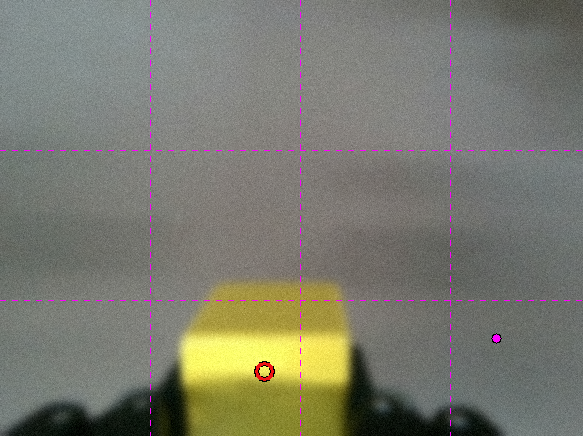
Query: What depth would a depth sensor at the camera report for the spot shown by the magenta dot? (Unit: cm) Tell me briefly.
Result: 42 centimetres, roughly.
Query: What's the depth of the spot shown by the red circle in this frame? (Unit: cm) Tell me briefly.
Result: 13 centimetres from the camera.
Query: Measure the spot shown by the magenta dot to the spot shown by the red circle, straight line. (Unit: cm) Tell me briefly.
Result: ~37 centimetres
